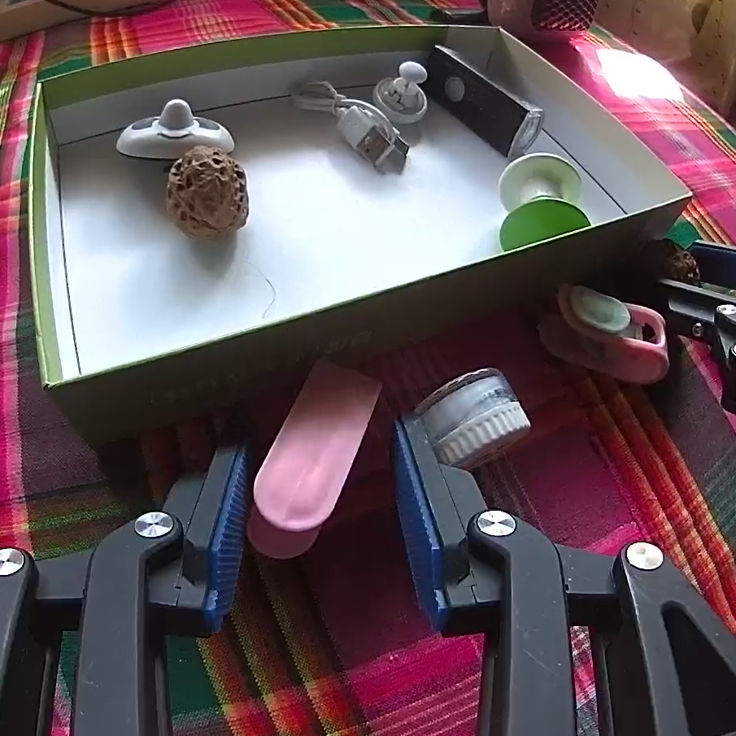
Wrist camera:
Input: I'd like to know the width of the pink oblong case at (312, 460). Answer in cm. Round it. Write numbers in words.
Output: two centimetres
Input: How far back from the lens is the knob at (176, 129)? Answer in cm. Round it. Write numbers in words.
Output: seventeen centimetres
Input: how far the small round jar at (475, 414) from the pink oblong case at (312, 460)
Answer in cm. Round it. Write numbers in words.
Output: four centimetres
